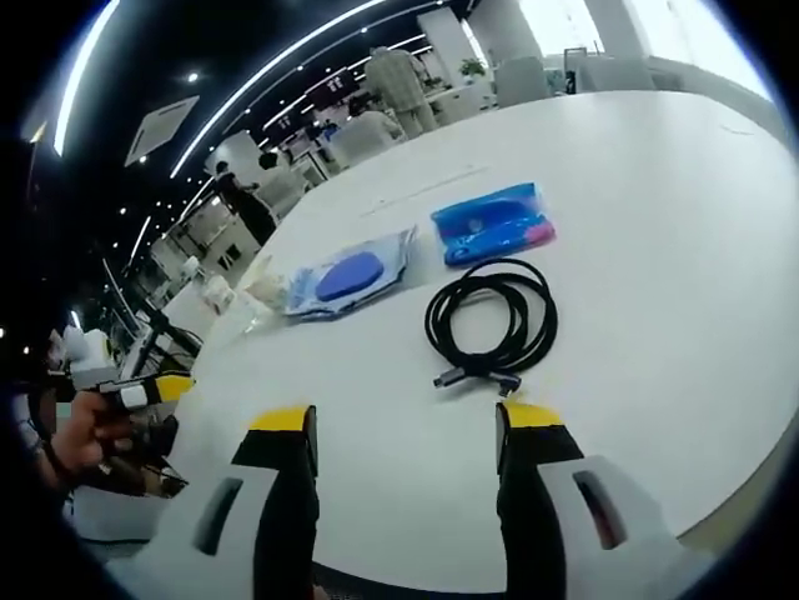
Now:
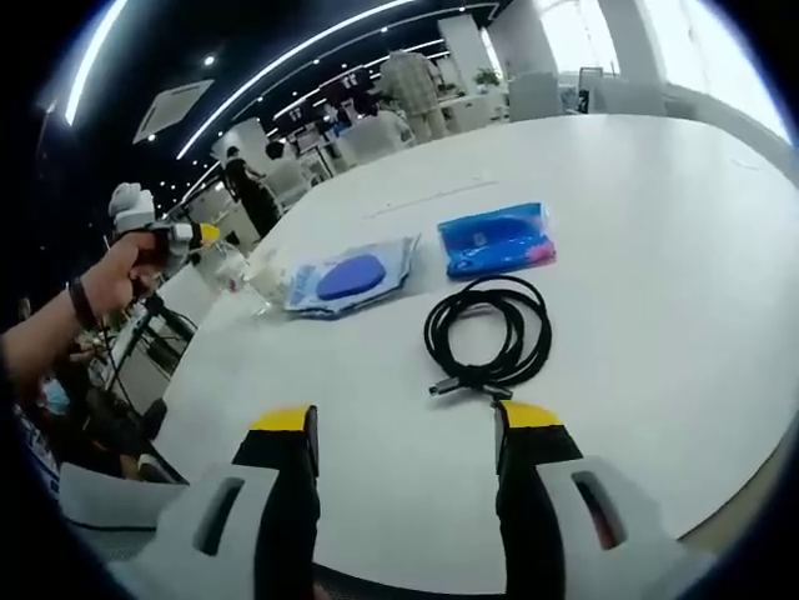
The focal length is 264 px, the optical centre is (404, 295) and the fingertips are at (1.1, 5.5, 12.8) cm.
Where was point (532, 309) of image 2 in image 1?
[534, 291]
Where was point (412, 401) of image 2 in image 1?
[415, 396]
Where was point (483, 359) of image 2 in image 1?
[488, 346]
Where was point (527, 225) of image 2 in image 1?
[522, 206]
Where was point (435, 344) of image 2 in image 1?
[437, 335]
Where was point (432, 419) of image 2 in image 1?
[436, 413]
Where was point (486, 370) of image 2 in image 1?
[491, 357]
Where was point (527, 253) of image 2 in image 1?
[525, 234]
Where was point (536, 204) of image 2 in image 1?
[529, 184]
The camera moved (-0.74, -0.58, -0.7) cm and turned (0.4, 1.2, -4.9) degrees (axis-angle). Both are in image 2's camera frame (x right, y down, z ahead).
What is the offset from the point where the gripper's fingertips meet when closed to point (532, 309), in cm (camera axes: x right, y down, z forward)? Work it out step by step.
Same point in image 1: (534, 291)
Lens distortion: small
Corrected for the turn = (534, 291) rotated by (-0.4, -1.2, 4.9) degrees = (527, 304)
Disparity in x = 527 - 532 = -5 px, too small to triangulate
Estimated depth ~ 22.8 cm
Right of the camera ~ 12.0 cm
Down from the camera ~ 1.4 cm
From the fingertips = (right, down, depth) - fingertips = (12.0, 1.4, 22.8) - (1.1, 5.5, 12.8) = (10.9, -4.1, 10.0) cm
Between the fingers? no
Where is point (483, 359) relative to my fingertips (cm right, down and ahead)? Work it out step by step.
Same point in image 1: (488, 346)
Lens distortion: small
Corrected for the turn = (488, 346) rotated by (-0.4, -1.2, 4.9) degrees = (477, 354)
Disparity in x = 477 - 483 = -6 px, too small to triangulate
Estimated depth ~ 21.3 cm
Right of the camera ~ 6.7 cm
Down from the camera ~ 5.5 cm
From the fingertips = (right, down, depth) - fingertips = (6.7, 5.5, 21.3) - (1.1, 5.5, 12.8) = (5.6, 0.0, 8.5) cm
Between the fingers? no
